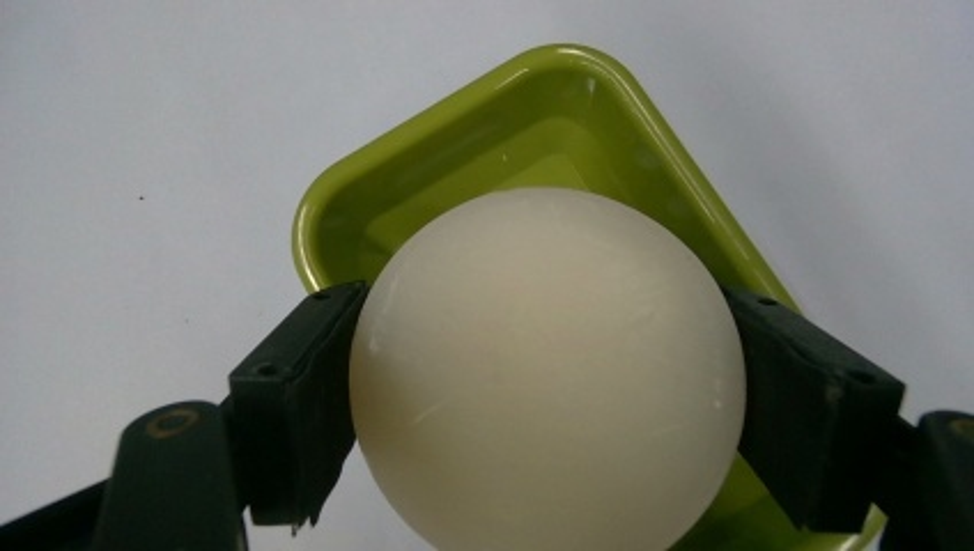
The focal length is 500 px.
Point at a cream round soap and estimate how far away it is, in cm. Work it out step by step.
Position in the image: (550, 361)
Edges: (352, 369), (743, 369)
Span in pixels = 743 - 352 = 391 px
Actual span ≈ 6.2 cm
Depth = focal length · actual span / span in pixels = 500 · 6.2 / 391 = 7.9 cm
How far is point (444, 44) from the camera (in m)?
0.163
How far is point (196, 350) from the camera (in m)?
0.156
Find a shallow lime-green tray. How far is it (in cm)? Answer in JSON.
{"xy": [552, 122], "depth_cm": 13.9}
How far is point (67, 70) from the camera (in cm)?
17.9
